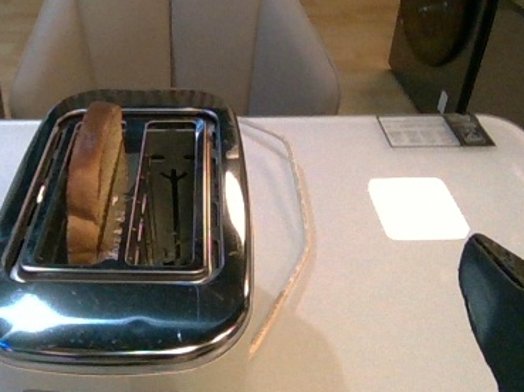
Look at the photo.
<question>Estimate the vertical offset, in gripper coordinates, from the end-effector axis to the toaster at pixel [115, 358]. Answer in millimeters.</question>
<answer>down by 164mm</answer>
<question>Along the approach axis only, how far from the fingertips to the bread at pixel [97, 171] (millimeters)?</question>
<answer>201mm</answer>
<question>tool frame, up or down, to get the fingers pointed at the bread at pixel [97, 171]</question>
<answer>down</answer>
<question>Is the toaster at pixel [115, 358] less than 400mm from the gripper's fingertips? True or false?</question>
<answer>true</answer>
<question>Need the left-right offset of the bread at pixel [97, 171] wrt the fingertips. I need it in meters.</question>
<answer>left by 0.058m</answer>
